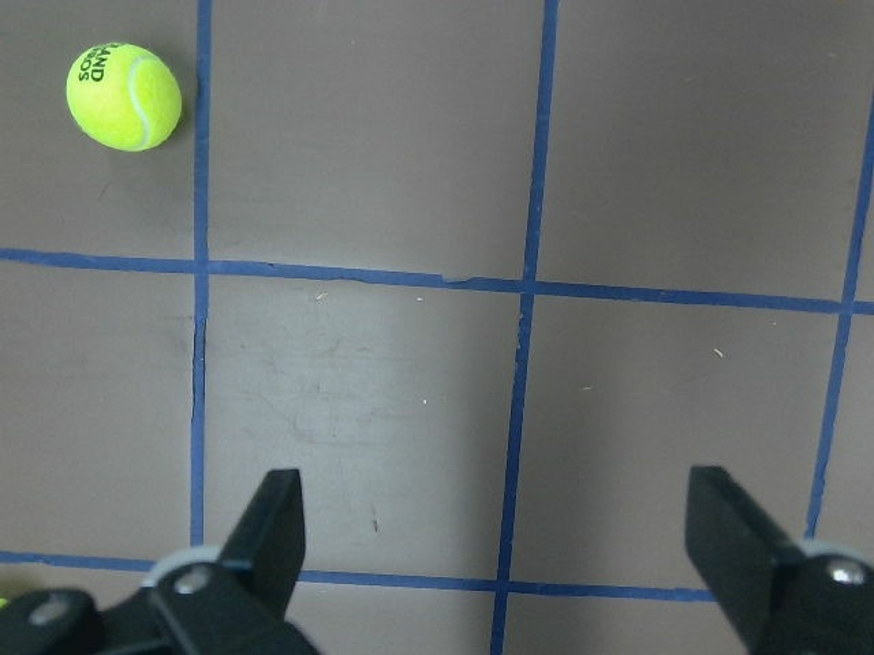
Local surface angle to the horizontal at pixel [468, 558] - 0°
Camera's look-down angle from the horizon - 82°
